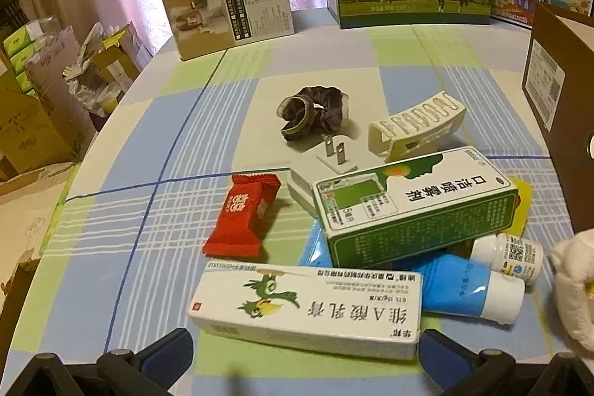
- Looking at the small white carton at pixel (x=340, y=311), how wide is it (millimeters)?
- roughly 44 mm
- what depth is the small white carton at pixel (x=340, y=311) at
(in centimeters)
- Approximately 16.9 cm.
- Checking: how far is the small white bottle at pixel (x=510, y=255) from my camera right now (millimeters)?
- Approximately 182 mm.
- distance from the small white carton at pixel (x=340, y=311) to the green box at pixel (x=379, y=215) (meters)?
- Roughly 0.054 m.
